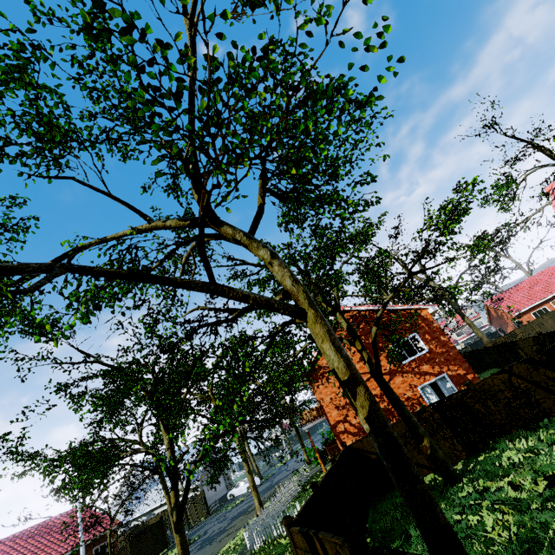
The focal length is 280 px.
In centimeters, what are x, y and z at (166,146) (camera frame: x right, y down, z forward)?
(-176, -207, 437)

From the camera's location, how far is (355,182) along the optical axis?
9133 mm

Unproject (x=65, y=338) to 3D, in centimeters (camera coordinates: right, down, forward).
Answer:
(-393, 113, 514)

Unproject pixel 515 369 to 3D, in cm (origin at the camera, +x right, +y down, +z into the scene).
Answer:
(1076, 417, 1254)

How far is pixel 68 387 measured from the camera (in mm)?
12180

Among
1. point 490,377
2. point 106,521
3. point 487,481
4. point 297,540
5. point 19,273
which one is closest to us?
point 19,273

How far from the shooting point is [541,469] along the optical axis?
8406 mm

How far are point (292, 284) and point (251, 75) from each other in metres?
4.10

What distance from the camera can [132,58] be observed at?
10.6 ft

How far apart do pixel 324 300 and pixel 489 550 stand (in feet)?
34.0

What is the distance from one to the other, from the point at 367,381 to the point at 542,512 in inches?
503

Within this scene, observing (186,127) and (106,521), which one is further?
(106,521)

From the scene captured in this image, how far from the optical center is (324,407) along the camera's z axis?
20.1 meters

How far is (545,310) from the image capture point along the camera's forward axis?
36.3 m

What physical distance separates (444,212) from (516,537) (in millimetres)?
11134

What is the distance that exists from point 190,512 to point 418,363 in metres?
29.9

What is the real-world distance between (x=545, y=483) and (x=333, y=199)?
10.2 meters

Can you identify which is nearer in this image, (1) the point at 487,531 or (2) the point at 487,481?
(1) the point at 487,531

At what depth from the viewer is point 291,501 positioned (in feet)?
65.6

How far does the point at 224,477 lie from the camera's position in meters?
40.0

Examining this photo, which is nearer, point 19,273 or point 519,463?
point 19,273

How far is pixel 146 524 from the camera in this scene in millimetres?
34625

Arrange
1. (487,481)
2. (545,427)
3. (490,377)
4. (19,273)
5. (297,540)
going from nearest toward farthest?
(19,273), (297,540), (487,481), (545,427), (490,377)
